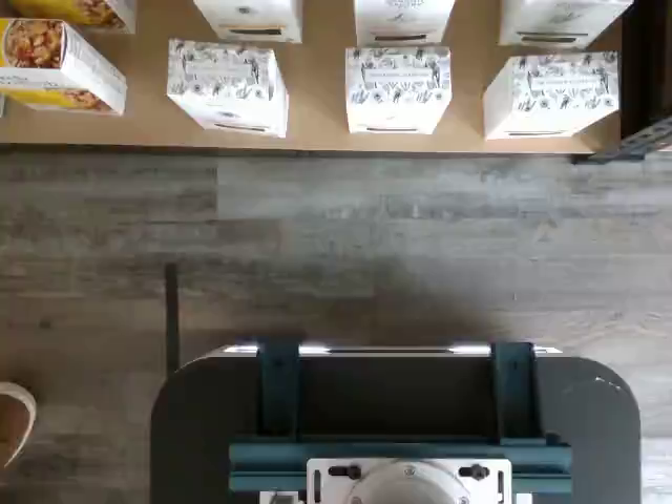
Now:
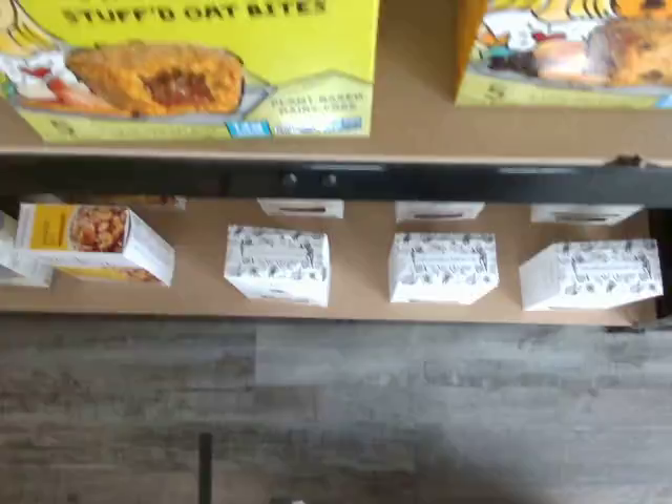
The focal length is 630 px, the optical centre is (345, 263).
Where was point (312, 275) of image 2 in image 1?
[258, 93]
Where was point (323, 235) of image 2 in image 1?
[270, 51]
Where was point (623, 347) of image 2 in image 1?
[587, 178]
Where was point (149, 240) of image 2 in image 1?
[92, 61]
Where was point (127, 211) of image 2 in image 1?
[63, 25]
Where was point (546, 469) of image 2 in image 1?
[500, 296]
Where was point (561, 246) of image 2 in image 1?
[518, 59]
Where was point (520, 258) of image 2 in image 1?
[484, 84]
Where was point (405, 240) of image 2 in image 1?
[356, 55]
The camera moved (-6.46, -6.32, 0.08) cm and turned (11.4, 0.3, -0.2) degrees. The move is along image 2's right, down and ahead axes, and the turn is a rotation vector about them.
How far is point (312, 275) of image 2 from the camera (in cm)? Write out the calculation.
Same point in image 1: (258, 93)
Lens distortion: small
Without the rotation = (258, 93) rotated by (-11.4, -0.3, 0.2) degrees = (258, 222)
Shift in x = 258 - 312 = -54 px
Pixels from centre = 258 - 345 = -87 px
Depth = (focal length * move right - pixels from centre * move ahead) / shift = (630 * (-6.46) - (-87) * 0.08) / (-54) = (-4069.8 - (-6.96)) / (-54) = -4062.84 / (-54) = 75.2 cm
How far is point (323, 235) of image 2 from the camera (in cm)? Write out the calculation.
Same point in image 1: (270, 51)
Lens distortion: small
Without the rotation = (270, 51) rotated by (-11.4, -0.3, 0.2) degrees = (271, 183)
Shift in x = 271 - 323 = -52 px
Pixels from centre = 271 - 345 = -74 px
Depth = (focal length * move right - pixels from centre * move ahead) / shift = (630 * (-6.46) - (-74) * 0.08) / (-52) = (-4069.8 - (-5.92)) / (-52) = -4063.88 / (-52) = 78.2 cm
